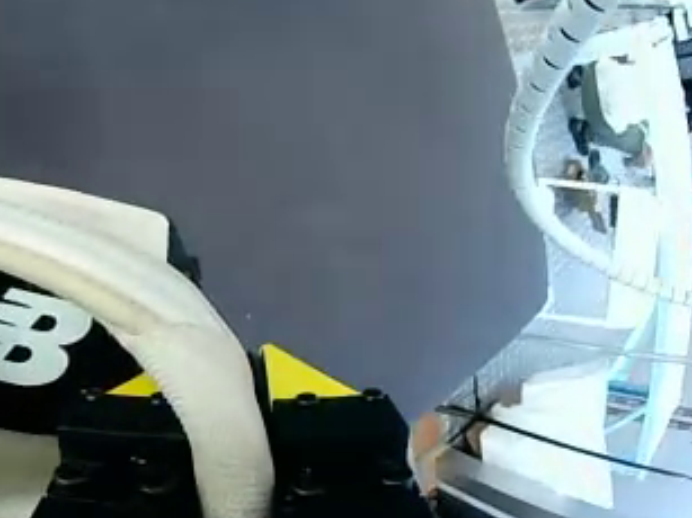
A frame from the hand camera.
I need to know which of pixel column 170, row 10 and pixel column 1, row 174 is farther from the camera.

Pixel column 170, row 10.

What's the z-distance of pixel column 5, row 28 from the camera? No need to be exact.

27cm.

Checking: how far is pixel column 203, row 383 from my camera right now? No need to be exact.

8cm.

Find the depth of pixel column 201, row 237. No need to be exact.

40cm.

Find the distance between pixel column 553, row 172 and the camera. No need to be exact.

235cm.

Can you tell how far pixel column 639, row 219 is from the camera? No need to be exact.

130cm.

